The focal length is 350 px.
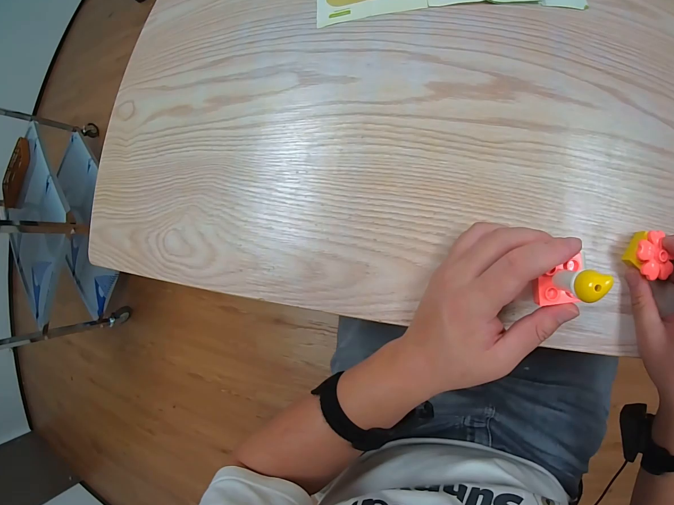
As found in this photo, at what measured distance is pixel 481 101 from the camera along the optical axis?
271 millimetres

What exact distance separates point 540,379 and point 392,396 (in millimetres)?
262

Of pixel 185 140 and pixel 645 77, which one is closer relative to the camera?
pixel 645 77

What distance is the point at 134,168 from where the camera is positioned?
404 mm

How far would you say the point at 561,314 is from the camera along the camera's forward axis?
18.4cm

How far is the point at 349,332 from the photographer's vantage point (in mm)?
454

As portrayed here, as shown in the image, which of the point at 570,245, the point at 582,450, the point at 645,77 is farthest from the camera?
the point at 582,450

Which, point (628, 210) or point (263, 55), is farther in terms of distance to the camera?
point (263, 55)

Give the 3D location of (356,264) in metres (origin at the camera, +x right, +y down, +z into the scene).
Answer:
(0.017, 0.010, 0.305)

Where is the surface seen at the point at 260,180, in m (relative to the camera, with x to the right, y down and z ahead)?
(-0.076, -0.071, 0.336)

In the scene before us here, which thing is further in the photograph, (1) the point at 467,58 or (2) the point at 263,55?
(2) the point at 263,55

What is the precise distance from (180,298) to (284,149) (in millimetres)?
1121

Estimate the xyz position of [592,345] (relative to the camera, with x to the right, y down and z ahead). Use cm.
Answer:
(21.7, 7.7, 23.4)

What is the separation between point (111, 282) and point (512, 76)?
1.43 meters

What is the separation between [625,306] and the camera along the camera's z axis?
0.737 ft

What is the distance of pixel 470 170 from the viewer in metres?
0.28

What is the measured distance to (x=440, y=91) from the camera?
0.28 m

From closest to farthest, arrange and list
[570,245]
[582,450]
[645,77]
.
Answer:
1. [570,245]
2. [645,77]
3. [582,450]

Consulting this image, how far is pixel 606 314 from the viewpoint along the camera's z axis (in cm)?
23.2

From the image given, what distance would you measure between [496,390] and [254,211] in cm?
36.1

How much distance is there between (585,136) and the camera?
0.787 feet

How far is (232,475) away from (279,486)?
5.2 centimetres

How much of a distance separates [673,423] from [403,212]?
0.32 m
